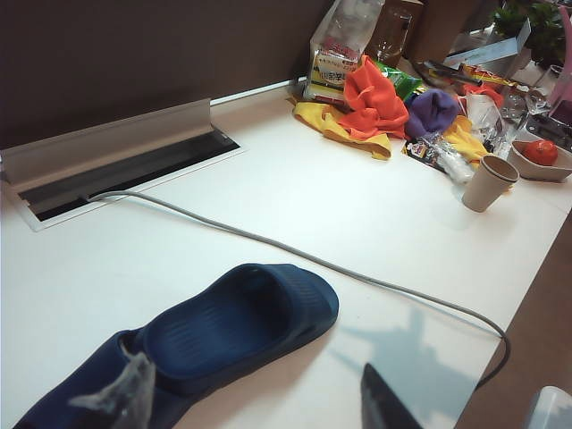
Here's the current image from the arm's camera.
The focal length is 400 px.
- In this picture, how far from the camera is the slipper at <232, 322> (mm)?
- 468mm
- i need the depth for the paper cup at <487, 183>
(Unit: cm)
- 79.8cm
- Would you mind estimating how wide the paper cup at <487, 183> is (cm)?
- 6.3cm
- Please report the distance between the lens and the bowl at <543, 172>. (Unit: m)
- 0.981m
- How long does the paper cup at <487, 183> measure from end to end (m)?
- 0.115m
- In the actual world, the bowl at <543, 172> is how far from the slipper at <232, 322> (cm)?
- 87.5cm
